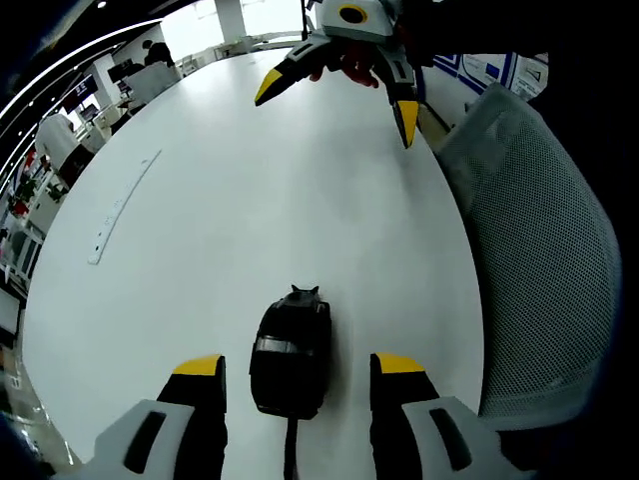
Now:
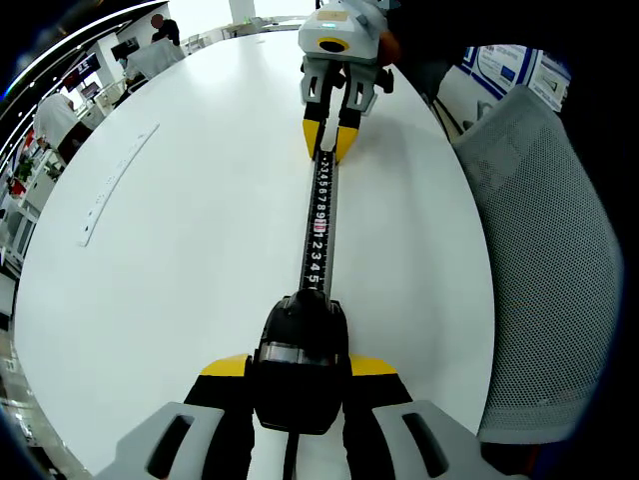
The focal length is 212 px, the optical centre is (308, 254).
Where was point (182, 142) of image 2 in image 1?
[185, 164]
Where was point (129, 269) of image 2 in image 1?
[142, 280]
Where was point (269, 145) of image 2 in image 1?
[264, 164]
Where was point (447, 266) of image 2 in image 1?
[432, 263]
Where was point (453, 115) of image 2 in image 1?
[443, 118]
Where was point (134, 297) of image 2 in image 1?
[147, 305]
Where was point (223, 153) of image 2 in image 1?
[223, 173]
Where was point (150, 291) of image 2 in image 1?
[162, 299]
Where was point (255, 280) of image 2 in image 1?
[255, 284]
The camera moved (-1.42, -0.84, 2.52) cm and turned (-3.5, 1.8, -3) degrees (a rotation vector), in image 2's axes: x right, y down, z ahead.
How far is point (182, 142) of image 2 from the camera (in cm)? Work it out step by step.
Match in image 1: (185, 164)
Lens distortion: too large to triangulate
Depth ~ 27.8 cm
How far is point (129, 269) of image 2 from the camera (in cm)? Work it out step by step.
Match in image 1: (142, 280)
Lens distortion: too large to triangulate
Depth ~ 18.9 cm
